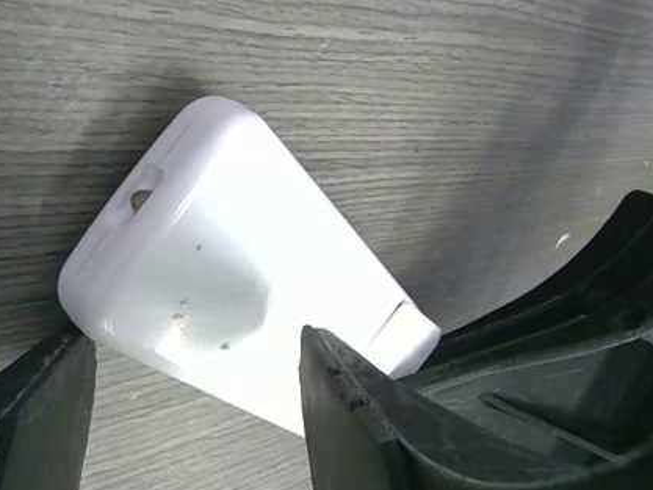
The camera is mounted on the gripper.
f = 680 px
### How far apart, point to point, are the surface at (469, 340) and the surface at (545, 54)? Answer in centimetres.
about 9.7 cm

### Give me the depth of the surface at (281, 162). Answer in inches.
about 5.5 in

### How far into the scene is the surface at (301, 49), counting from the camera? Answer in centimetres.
about 15.5 cm

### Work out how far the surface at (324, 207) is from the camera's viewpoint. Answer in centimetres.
about 15.7 cm

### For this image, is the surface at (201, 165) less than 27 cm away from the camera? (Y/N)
Y

